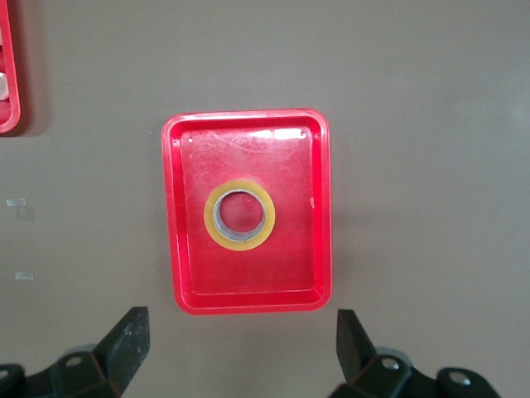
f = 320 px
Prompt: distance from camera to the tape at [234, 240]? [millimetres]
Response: It's roughly 507 mm from the lens.

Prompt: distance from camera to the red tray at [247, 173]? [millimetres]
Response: It's roughly 543 mm from the lens.

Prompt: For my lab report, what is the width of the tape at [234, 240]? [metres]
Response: I'd say 0.11 m.

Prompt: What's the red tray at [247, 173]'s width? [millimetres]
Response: About 265 mm.

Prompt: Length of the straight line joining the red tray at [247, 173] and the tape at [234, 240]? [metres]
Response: approx 0.12 m

